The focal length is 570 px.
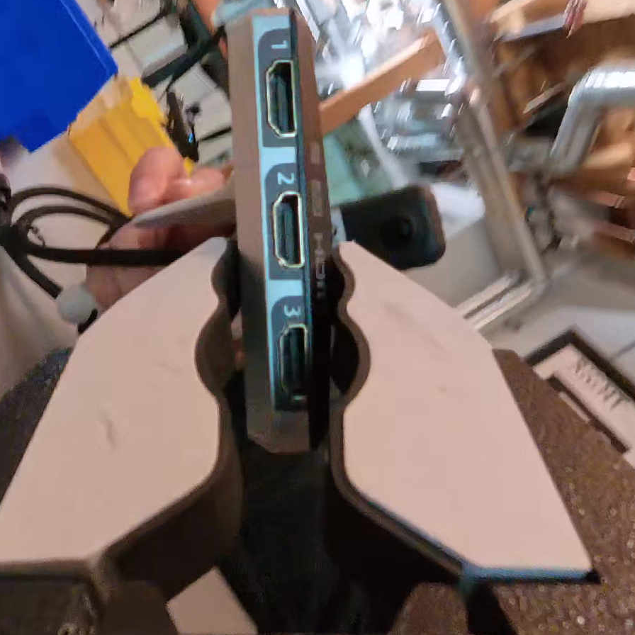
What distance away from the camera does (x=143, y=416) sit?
0.080 m

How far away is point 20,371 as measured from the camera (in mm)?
263

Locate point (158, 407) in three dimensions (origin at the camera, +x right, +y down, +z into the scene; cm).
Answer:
(-2.3, 1.3, 8.1)

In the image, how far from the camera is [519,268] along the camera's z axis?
14.518 feet

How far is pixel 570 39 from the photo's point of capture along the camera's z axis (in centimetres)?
389.2

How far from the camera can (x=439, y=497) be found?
0.235 feet

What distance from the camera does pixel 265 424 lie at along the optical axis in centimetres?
11.8

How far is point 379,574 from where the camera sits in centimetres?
7.3

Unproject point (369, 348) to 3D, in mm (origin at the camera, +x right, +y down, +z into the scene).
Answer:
(8, 5, 94)

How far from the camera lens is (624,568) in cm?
6.5

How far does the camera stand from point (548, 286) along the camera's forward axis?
4.543 metres
